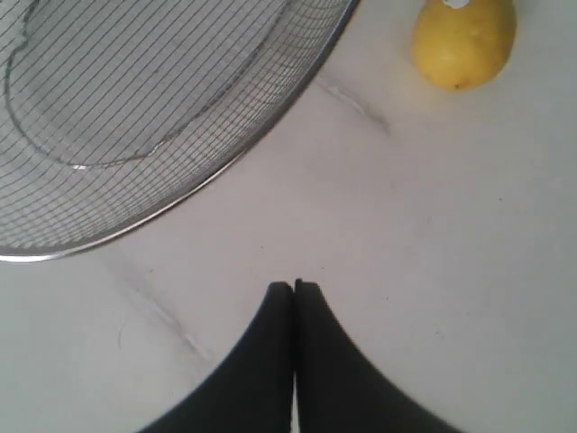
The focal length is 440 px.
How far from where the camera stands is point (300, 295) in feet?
0.35

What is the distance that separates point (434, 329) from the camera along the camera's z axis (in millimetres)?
279

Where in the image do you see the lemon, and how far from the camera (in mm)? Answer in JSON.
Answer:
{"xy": [463, 41], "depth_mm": 236}

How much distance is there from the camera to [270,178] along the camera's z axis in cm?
28.6

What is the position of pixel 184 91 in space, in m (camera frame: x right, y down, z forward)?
(-0.066, -0.067, 0.283)

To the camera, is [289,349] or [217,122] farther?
[217,122]

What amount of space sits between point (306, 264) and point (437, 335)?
92 millimetres

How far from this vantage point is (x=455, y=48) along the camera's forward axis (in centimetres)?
23.8

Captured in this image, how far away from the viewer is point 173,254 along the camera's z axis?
0.28 m

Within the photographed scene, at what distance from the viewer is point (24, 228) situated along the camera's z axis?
0.917 feet

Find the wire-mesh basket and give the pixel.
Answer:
(180,194)

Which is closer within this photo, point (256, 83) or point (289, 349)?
point (289, 349)

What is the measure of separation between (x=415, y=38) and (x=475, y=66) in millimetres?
37

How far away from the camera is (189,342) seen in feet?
0.91

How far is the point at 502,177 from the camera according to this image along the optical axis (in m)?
0.29

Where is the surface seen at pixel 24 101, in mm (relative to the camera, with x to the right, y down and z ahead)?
(-164, -59, 279)

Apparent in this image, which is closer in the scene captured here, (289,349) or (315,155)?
(289,349)

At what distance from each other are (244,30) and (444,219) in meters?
0.17

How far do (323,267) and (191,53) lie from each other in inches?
6.26
